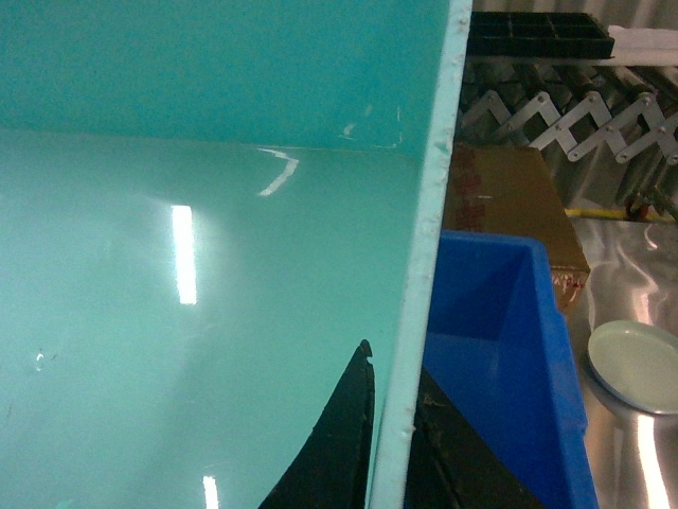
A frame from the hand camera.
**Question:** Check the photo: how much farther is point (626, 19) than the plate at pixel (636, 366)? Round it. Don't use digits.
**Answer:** sixty-three centimetres

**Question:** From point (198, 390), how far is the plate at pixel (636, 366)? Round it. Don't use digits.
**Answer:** eighty-three centimetres

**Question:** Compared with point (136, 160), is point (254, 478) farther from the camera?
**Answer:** no

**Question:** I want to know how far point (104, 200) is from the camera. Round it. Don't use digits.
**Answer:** nineteen centimetres

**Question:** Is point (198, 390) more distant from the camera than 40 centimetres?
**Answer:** no

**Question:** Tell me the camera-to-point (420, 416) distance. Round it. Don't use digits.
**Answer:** eight centimetres

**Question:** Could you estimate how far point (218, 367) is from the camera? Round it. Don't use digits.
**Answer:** sixteen centimetres

